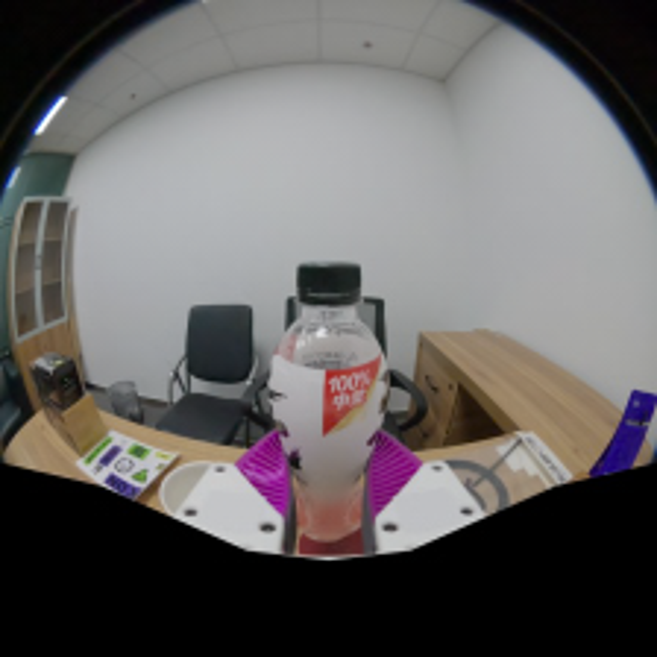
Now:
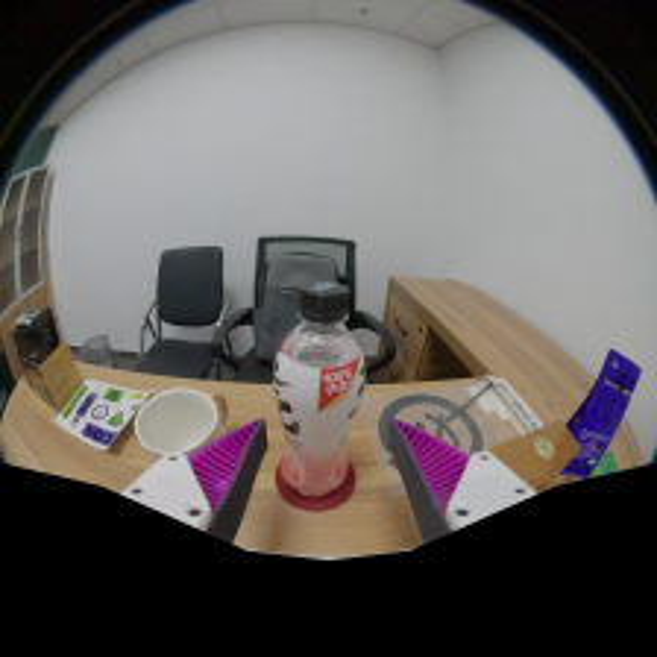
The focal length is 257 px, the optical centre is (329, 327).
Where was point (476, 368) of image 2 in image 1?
[506, 424]
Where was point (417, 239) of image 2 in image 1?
[445, 290]
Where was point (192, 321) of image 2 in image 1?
[221, 377]
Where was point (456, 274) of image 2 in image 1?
[484, 322]
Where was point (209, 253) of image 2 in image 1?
[239, 311]
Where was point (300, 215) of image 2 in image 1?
hidden
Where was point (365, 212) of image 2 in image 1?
[391, 267]
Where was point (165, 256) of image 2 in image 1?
[194, 311]
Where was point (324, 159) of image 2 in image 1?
[347, 215]
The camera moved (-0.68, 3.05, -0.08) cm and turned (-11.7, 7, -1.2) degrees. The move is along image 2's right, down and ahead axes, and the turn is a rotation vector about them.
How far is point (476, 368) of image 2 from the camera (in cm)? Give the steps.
Match in image 1: (506, 424)
Lens distortion: too large to triangulate
Estimated depth ≈ 50.4 cm
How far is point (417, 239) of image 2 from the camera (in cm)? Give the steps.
Match in image 1: (445, 290)
Lens distortion: too large to triangulate
Estimated depth ≈ 139.0 cm
